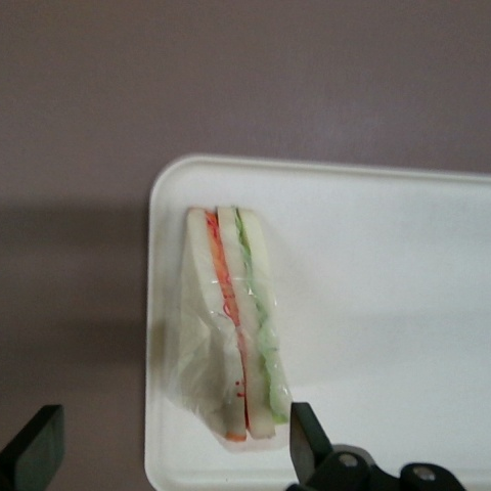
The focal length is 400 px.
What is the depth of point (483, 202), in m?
0.297
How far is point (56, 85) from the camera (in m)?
0.258
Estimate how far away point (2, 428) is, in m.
0.293
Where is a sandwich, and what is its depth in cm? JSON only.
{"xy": [232, 375], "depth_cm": 20.4}
